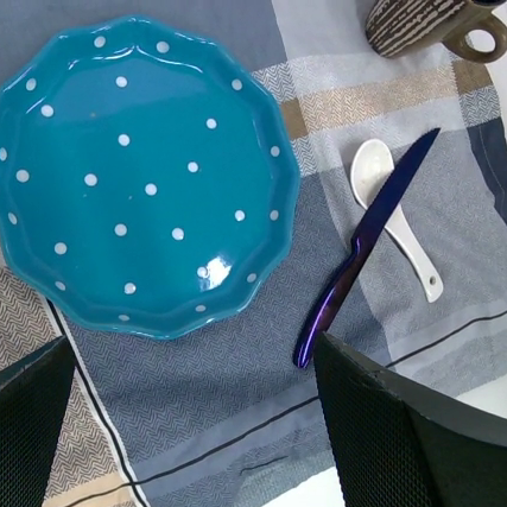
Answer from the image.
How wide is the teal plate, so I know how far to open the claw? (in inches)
~7.8 inches

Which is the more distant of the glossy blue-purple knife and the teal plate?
the glossy blue-purple knife

